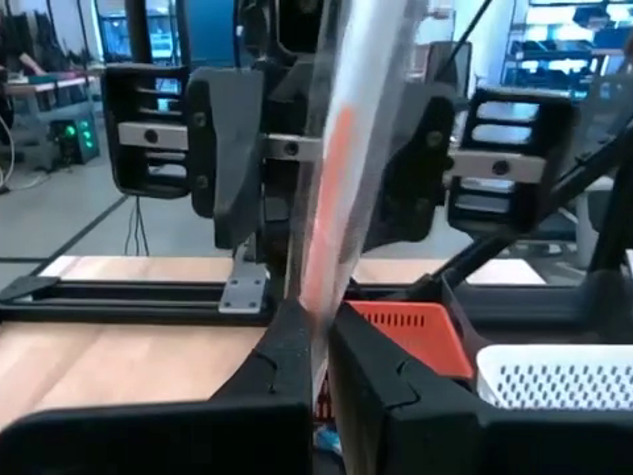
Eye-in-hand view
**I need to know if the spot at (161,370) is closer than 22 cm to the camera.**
no

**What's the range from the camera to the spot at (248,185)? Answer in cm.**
12.2 cm

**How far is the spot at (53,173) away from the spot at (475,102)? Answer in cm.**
478.4 cm

